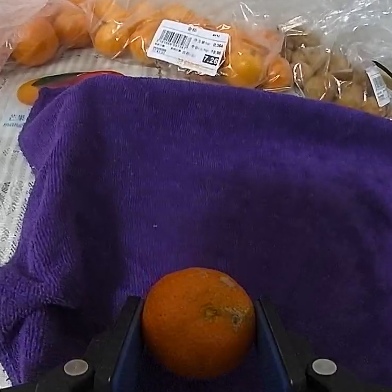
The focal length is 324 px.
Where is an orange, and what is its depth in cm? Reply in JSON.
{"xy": [198, 321], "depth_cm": 9.8}
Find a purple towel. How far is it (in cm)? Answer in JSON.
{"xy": [257, 200], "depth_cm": 17.6}
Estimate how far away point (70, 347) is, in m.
0.10
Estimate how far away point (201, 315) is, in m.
0.10
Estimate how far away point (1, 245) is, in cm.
13.6
